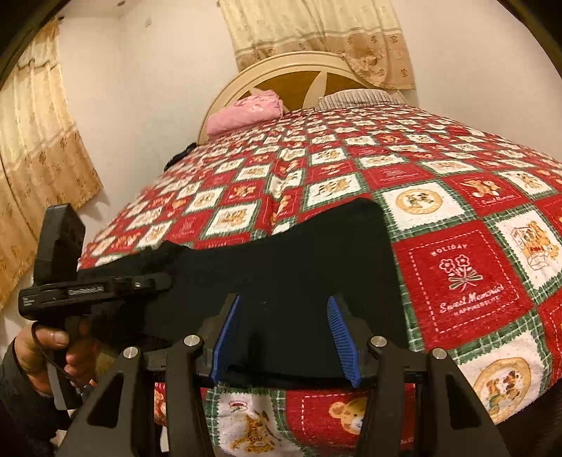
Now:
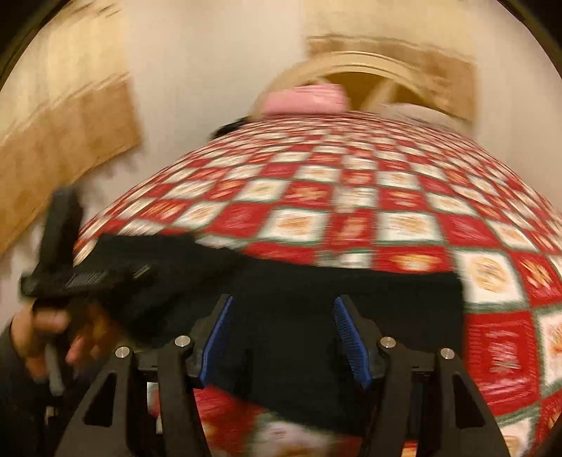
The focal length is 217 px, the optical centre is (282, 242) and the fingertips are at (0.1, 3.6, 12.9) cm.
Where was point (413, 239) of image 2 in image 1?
[336, 196]
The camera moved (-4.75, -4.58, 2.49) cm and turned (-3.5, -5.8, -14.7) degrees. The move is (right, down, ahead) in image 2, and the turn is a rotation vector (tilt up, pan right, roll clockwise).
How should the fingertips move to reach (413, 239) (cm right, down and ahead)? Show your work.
In image 1: (336, 196)
Lens distortion: too large to triangulate
Depth: about 22.7 cm
Right of the camera: about 15.8 cm
Down from the camera: about -0.3 cm
From the fingertips = (right, down, depth) - fingertips = (15.8, -0.3, 22.7) - (0.1, 3.6, 12.9) = (15.7, -3.9, 9.8) cm
Between the fingers? no
